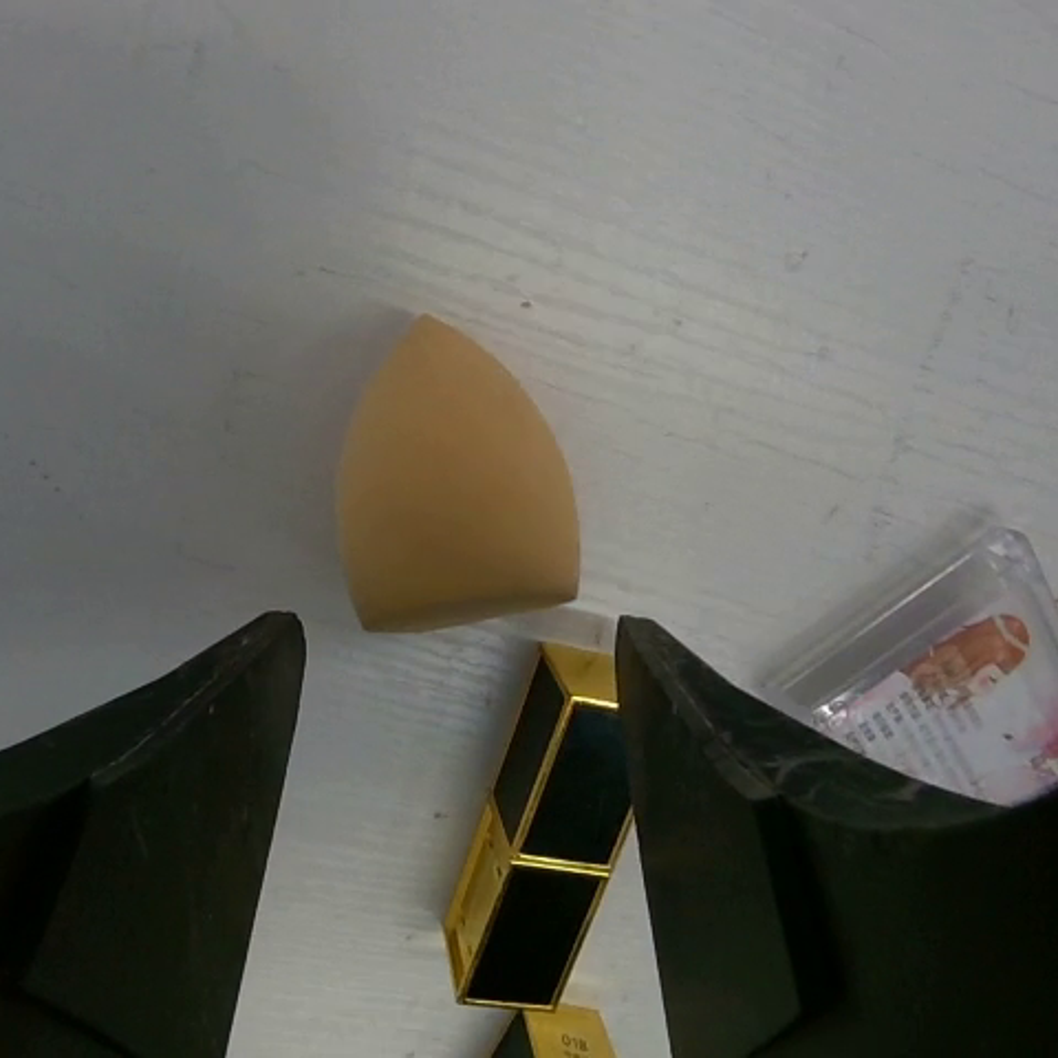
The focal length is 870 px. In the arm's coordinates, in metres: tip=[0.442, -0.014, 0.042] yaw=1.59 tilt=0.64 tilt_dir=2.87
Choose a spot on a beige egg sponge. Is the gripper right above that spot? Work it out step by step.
Beige egg sponge: at (455, 501)
Going straight down, the gripper lands at: (454, 633)
Gap right in the image ~ -0.001 m
Gap up in the image ~ 0.025 m
Image right, in the arm's axes = (cos(yaw), sin(yaw)) = (cos(1.59), sin(1.59)) = (-0.019, 1.000)
Image up, in the arm's axes = (-sin(yaw), cos(yaw)) = (-1.000, -0.019)
Move = gap right * image right + gap up * image up = -0.001 * (-0.019, 1.000) + 0.025 * (-1.000, -0.019) = (-0.025, -0.001) m
Target = tip + move = (0.442, -0.014) + (-0.025, -0.001) = (0.417, -0.015) m
Length of the move = sqrt((-0.025)**2 + (-0.001)**2) = 0.025 m
Lined up (within 0.02 m)? 0.025 >= 0.02, so no
